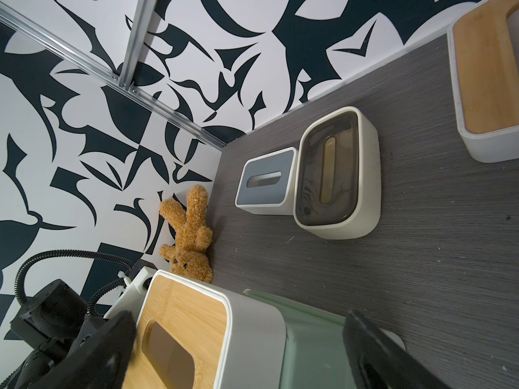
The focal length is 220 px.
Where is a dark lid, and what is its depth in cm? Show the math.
Location: (328, 176)
Opposite edges: (325, 224), (329, 119)
Apparent span = √((329 - 325)² + (224 - 119)²) = 105 px
Physical span ≈ 18.1 cm
Depth = focal length × physical span / apparent span = 220 × 18.1 / 105 = 37.9 cm
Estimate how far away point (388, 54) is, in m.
0.43
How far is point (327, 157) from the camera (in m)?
0.37
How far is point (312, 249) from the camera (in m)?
0.41
